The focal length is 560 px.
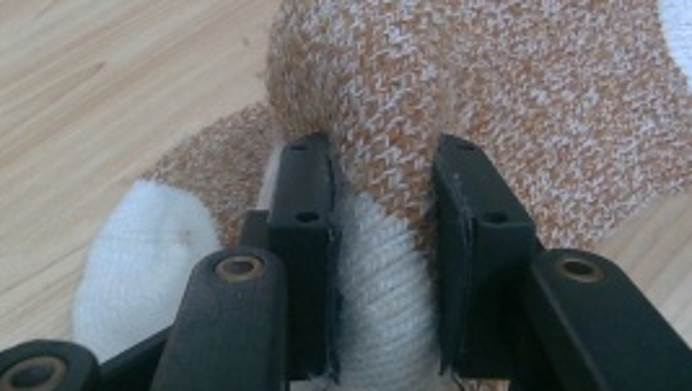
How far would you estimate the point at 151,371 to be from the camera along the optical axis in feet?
0.229

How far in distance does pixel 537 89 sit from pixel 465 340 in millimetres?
61

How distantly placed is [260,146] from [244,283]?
125mm

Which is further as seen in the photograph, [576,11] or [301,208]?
[576,11]

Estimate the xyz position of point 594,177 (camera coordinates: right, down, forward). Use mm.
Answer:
(54, -4, 125)

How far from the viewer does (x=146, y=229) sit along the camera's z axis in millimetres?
181

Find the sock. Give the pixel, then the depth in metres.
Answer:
(498, 47), 0.116 metres

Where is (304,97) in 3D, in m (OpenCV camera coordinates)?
(-0.008, -0.020, 0.112)

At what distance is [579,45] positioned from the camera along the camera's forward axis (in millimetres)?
127

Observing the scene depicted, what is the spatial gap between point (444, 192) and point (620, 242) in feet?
0.437

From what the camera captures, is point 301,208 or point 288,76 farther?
point 288,76

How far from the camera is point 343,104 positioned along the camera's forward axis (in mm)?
98

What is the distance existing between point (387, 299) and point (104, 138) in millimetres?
164

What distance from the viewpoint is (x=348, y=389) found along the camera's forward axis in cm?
9.2

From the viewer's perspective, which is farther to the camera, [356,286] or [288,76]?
[288,76]

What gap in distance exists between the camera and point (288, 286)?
7.9cm

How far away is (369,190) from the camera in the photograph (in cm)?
9.4

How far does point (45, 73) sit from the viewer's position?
0.230 metres
